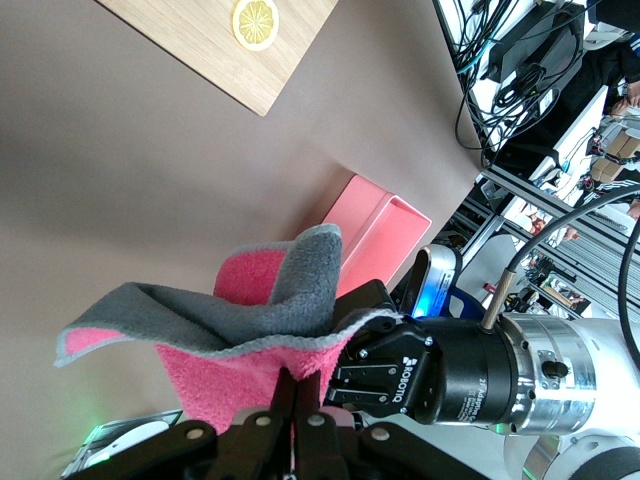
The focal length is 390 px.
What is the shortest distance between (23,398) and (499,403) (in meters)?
0.646

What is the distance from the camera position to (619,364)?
0.250 m

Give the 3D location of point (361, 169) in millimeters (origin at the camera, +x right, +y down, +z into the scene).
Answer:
(79, -154, 801)

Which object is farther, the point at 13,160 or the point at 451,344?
the point at 13,160

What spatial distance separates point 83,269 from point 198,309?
16.27 inches

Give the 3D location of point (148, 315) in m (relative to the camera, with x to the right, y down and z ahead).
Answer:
(-0.078, 0.032, 0.173)

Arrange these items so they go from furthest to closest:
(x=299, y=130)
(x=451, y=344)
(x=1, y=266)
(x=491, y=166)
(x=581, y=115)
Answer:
(x=581, y=115)
(x=491, y=166)
(x=299, y=130)
(x=1, y=266)
(x=451, y=344)

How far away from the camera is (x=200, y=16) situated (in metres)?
0.413

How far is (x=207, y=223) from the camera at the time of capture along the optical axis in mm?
603

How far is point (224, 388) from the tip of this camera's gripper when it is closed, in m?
0.036

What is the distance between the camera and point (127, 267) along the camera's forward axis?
1.801ft

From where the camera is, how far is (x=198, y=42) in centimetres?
42.8

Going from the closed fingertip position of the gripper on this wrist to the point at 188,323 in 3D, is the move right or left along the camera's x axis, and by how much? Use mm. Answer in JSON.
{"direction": "left", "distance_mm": 50}

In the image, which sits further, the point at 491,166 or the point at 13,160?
the point at 491,166

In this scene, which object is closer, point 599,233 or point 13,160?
point 13,160

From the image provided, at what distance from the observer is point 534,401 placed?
0.239m

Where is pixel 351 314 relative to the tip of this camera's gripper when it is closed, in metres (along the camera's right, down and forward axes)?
(0.024, -0.029, 0.018)

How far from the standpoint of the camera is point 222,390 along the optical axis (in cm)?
17.5

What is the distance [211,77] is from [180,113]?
0.057 metres

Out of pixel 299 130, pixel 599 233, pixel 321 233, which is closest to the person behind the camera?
pixel 321 233

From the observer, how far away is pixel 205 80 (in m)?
0.468

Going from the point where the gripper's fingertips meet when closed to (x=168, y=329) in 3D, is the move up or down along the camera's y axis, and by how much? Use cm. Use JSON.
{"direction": "up", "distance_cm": 2.5}

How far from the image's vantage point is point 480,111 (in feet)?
3.408

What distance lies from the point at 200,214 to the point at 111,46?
25.4 cm

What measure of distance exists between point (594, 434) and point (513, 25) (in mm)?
909

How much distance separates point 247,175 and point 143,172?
0.527 feet

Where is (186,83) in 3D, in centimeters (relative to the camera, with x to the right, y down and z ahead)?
(-16.1, -18.9, 45.3)
